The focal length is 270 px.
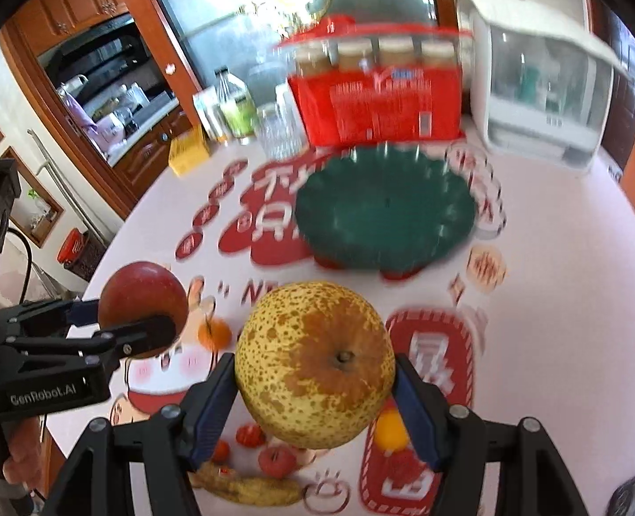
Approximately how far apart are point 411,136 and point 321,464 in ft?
1.624

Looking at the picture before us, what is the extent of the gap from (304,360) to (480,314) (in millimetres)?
233

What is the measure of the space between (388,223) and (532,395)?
26.4cm

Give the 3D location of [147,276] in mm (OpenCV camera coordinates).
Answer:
(-103, 9, 141)

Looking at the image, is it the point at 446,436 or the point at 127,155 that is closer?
the point at 446,436

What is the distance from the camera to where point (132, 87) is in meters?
1.144

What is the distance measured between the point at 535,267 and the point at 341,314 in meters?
0.296

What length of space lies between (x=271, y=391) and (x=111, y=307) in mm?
120

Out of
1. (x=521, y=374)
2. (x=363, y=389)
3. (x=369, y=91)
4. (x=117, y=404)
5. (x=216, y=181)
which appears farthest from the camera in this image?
(x=216, y=181)

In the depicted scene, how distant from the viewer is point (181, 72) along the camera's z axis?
53.0 cm

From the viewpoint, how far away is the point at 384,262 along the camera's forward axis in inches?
11.14

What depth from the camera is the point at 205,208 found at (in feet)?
1.538

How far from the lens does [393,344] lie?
250mm

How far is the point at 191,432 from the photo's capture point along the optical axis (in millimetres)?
61

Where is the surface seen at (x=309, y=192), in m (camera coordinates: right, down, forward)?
(-0.011, -0.095, 0.382)

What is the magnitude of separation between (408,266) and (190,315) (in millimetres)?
281

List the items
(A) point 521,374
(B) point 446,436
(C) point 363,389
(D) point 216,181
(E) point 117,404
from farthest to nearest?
(D) point 216,181, (E) point 117,404, (A) point 521,374, (C) point 363,389, (B) point 446,436

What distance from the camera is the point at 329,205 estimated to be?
0.372 metres

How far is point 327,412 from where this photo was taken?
82 mm

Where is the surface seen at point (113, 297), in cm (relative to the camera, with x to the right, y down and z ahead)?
(-12.5, 2.1, 13.0)

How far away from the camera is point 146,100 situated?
48.88 inches

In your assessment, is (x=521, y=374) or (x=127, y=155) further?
(x=127, y=155)

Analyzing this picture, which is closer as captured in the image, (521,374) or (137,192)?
(521,374)
